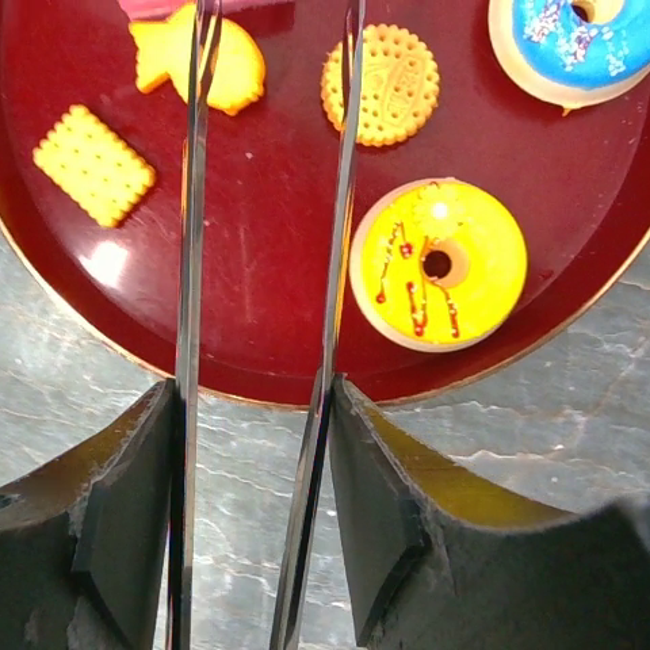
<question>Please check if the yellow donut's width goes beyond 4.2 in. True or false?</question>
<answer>False</answer>
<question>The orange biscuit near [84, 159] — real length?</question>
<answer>1.9 in</answer>
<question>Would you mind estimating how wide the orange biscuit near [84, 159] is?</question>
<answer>1.2 in</answer>
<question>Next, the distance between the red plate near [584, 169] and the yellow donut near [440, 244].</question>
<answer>2.9 in</answer>
